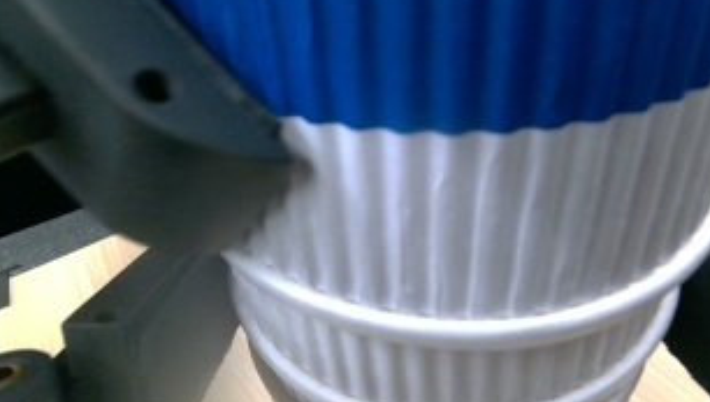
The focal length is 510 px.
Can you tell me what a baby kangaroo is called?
A baby kangaroo is called a joey.
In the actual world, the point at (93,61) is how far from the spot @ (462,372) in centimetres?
Approximately 4.6 centimeters.
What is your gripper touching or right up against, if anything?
My gripper's dark finger appears to be right up against the ribbed cup-like object.
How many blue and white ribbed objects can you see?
Just one.
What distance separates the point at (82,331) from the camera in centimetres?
Around 6.4 centimeters.
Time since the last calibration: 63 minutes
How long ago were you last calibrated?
I was last calibrated 63 minutes ago.
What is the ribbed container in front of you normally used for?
It looks like a cup, which is normally used for holding drinks.
